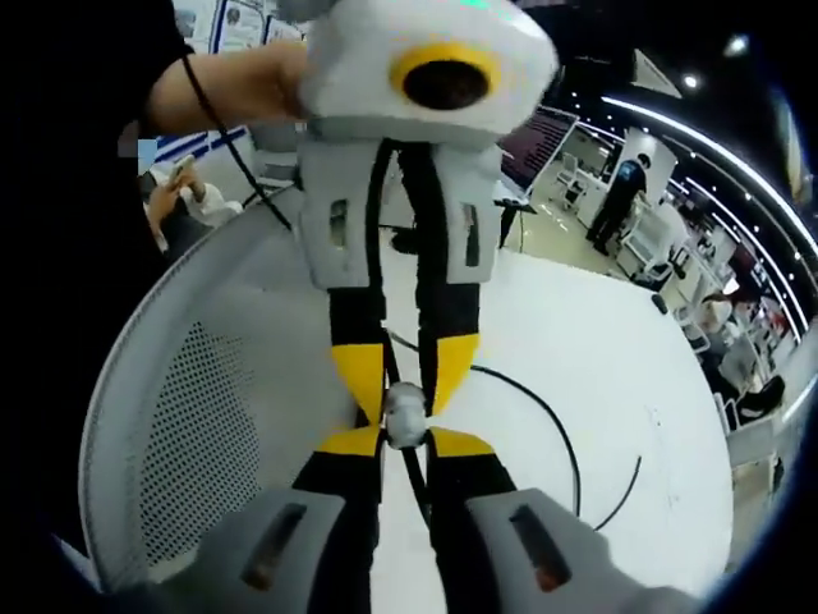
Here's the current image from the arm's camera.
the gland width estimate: 0.7 inches
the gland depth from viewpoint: 4.3 inches
